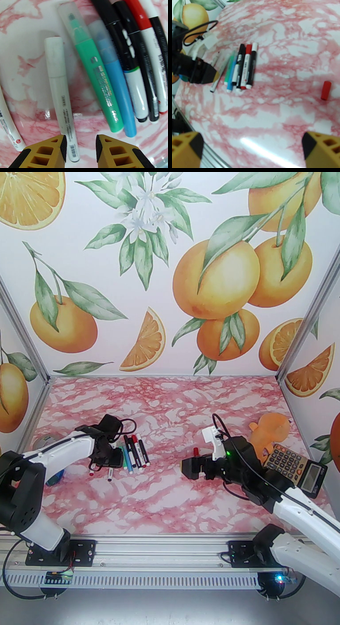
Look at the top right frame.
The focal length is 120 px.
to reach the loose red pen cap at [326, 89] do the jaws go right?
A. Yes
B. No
A. Yes
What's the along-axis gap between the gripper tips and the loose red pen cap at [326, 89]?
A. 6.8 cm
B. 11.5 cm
B. 11.5 cm
